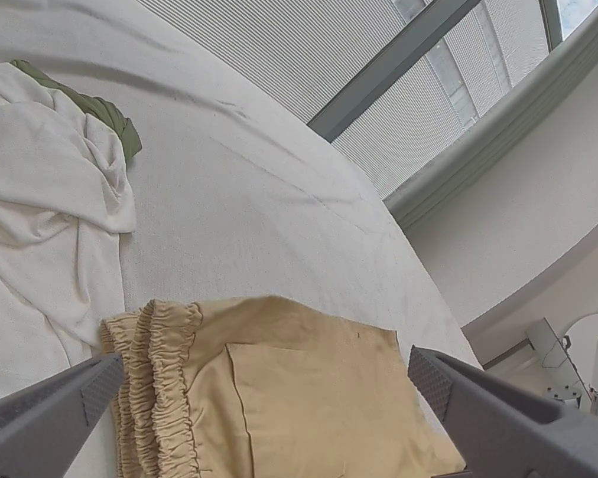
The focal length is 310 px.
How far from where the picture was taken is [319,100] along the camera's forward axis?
1.410 meters

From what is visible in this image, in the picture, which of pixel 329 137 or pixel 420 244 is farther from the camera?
pixel 420 244

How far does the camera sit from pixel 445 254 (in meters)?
2.020

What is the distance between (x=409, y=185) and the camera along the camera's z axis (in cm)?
185.4

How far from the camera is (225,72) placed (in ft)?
2.895

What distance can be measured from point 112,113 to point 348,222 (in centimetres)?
63.7

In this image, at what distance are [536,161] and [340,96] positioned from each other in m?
1.448

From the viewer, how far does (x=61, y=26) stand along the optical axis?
12.42 inches

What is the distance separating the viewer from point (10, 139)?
5.66 inches

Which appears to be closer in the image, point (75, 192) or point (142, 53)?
point (75, 192)

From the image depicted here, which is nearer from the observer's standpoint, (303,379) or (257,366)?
(257,366)

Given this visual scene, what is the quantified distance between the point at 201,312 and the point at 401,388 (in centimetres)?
39.8

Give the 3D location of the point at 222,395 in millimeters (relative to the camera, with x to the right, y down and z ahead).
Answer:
(-48, 105, 188)

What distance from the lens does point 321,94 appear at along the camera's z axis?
4.549ft

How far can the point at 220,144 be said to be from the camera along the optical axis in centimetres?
50.0

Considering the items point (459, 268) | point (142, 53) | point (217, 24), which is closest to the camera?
point (142, 53)

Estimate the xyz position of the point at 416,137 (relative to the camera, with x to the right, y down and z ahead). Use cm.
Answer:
(68.4, -56.5, 165.5)

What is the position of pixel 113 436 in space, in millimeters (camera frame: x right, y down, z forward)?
(-111, 129, 154)

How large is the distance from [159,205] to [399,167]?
1721mm

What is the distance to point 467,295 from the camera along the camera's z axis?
189.7 cm

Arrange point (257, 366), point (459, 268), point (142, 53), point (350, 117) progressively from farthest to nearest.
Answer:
1. point (459, 268)
2. point (350, 117)
3. point (142, 53)
4. point (257, 366)

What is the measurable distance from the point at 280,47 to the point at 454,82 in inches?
38.14

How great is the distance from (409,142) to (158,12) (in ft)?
4.678
